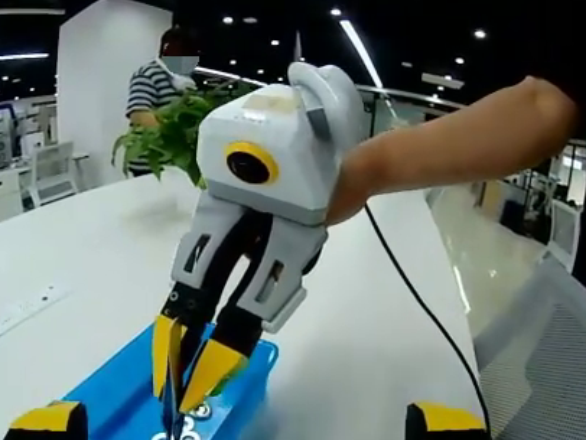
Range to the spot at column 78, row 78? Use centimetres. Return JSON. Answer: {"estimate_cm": 247.5}
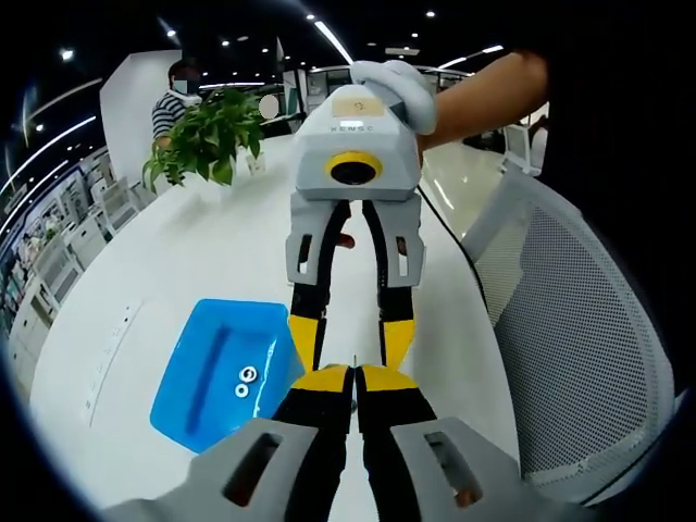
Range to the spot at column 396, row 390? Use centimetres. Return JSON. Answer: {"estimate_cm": 8.0}
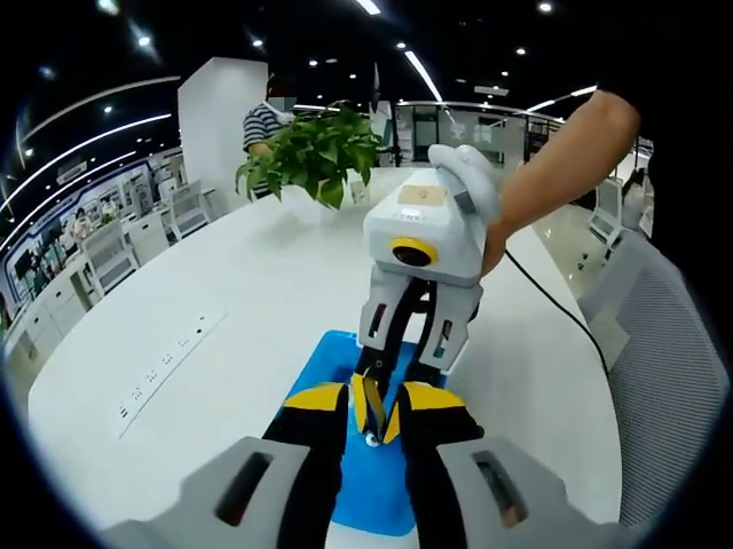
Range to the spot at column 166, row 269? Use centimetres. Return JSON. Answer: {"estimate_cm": 52.2}
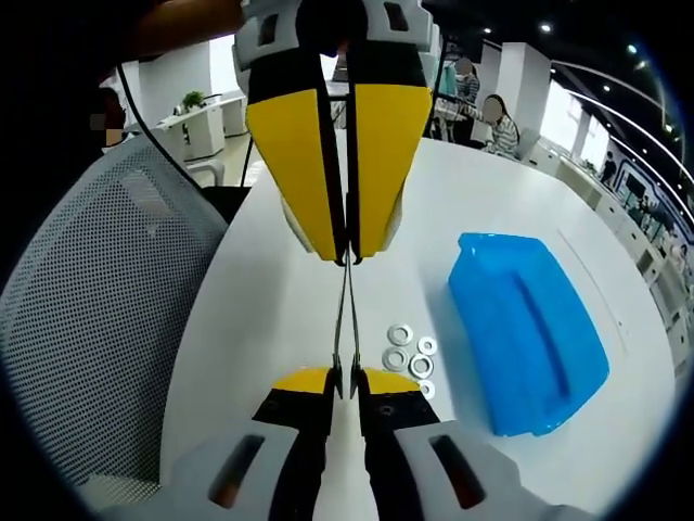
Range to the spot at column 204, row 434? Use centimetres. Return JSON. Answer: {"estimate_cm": 9.8}
